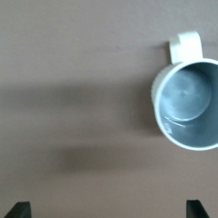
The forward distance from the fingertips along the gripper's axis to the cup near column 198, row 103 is 14.3 cm.
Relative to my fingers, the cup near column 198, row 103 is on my right.
